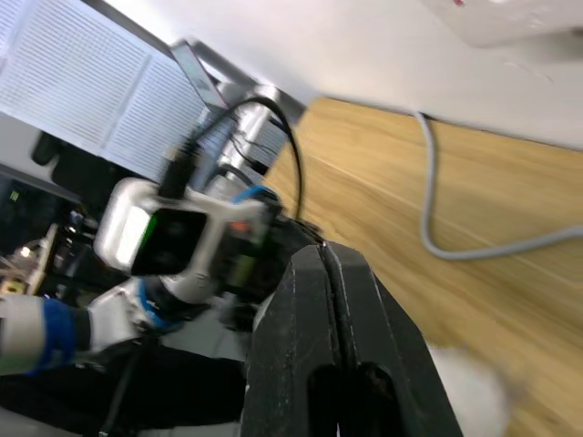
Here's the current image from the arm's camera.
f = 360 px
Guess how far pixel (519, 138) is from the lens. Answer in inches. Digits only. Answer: 13.9
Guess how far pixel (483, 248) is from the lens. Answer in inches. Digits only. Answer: 13.0
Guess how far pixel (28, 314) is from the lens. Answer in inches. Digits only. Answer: 11.7
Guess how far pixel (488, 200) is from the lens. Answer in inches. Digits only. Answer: 13.5
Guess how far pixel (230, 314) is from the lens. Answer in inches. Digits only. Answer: 10.2
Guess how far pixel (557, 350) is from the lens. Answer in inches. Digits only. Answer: 10.1
